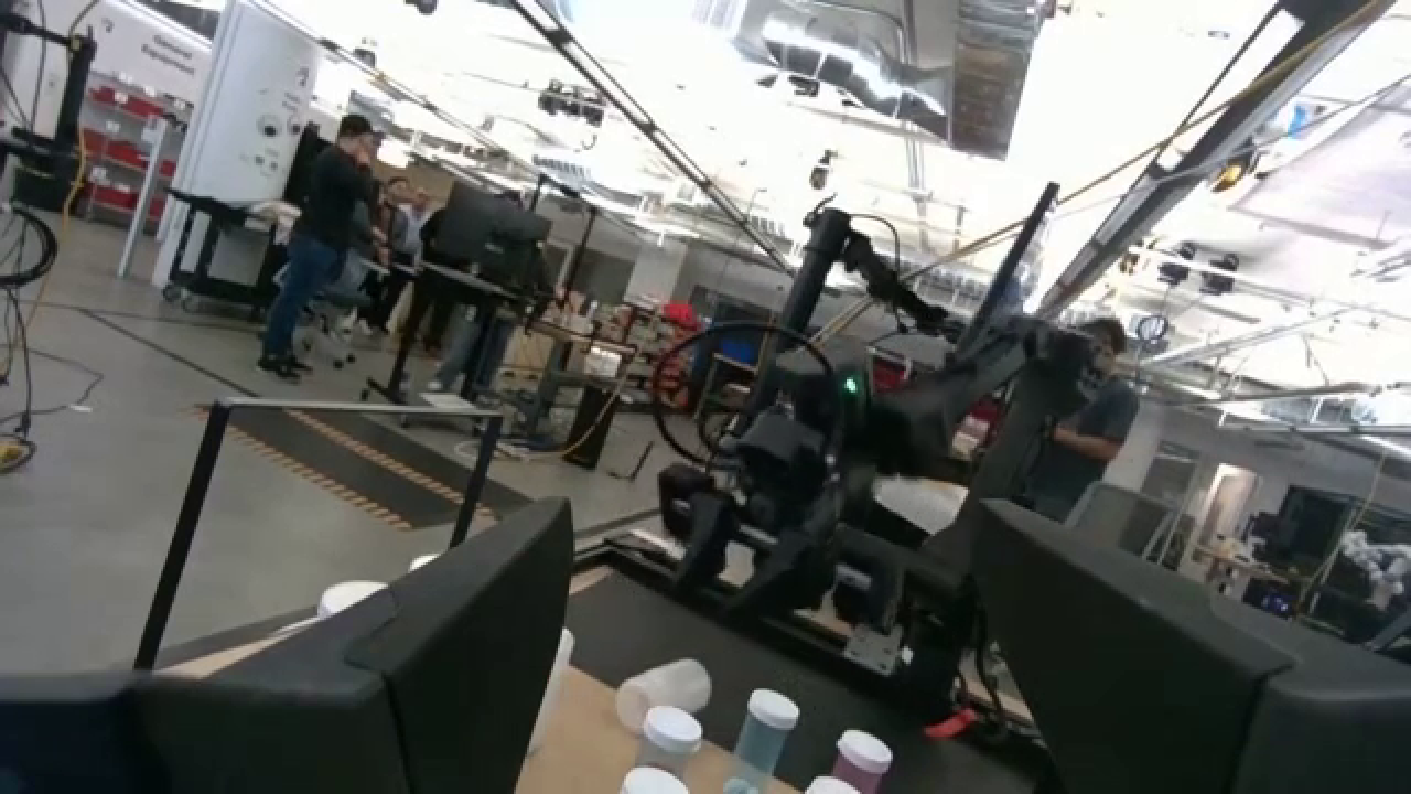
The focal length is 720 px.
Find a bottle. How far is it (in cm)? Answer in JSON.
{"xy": [669, 746], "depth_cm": 32.1}
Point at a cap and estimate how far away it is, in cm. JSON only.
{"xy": [772, 706], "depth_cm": 37.4}
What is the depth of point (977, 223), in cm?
423.7
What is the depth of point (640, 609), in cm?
56.3
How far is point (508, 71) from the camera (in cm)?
441.2
